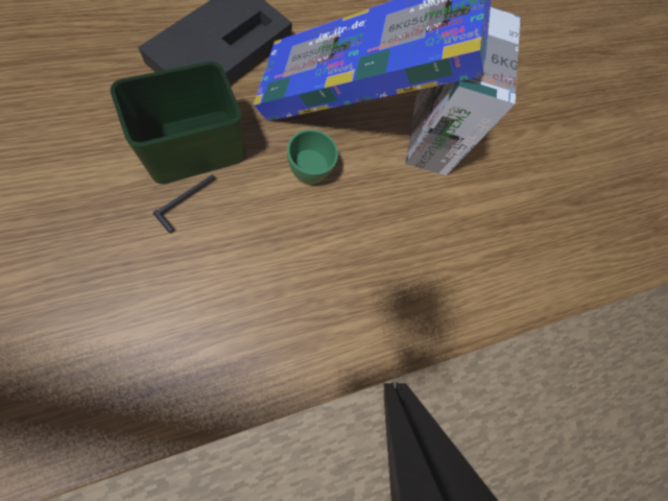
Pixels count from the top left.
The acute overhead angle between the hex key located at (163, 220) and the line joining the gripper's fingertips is 42°.
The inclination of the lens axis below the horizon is 71°.
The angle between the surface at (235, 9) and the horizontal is 0°.
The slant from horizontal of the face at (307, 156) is 1°.
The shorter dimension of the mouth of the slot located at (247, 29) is 2 centimeters.
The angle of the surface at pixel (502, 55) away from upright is 90°.
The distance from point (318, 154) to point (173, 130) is 14 centimeters.
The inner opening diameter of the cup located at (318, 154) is 4 centimeters.
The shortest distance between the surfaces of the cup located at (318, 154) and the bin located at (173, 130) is 4 centimeters.
